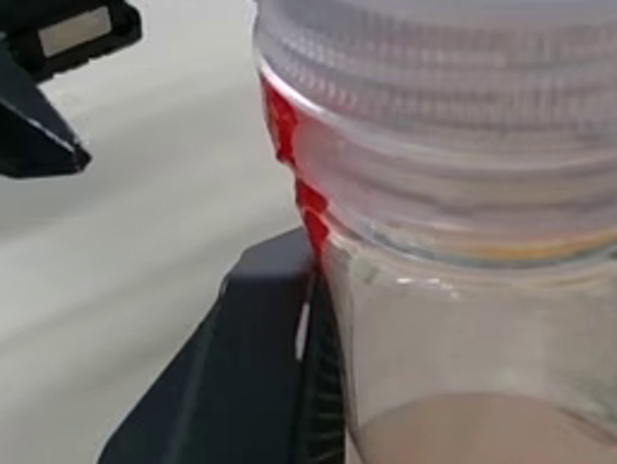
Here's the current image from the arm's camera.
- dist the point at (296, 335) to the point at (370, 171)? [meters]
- Close to 0.014 m.
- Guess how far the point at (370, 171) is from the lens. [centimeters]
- Around 6.7 cm.
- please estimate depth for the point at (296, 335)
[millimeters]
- Roughly 71 mm from the viewpoint.
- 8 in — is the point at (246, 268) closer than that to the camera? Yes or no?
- yes
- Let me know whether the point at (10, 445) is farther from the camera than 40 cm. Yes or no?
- no
